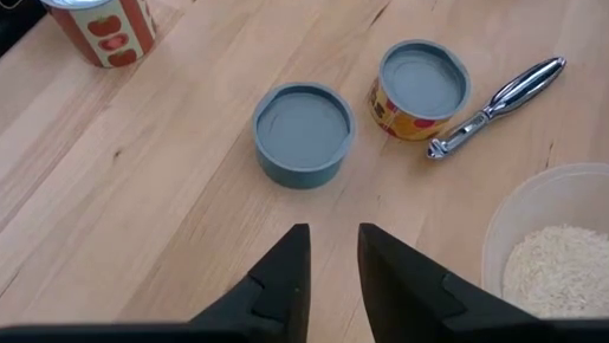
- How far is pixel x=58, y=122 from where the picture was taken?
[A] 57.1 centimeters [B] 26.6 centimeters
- B
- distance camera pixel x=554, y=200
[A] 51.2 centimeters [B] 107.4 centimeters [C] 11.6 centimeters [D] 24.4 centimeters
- D
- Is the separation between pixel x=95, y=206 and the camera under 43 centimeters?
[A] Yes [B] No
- A
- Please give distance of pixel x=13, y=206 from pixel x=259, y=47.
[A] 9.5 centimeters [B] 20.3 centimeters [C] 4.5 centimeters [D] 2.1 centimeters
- B
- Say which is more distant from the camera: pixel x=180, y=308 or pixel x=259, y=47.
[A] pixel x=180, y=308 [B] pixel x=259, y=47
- B
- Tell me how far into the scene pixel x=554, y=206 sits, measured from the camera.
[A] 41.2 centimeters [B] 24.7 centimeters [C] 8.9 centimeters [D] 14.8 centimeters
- B
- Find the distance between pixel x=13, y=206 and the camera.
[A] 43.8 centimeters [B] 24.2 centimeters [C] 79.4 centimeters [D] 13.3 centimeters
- B
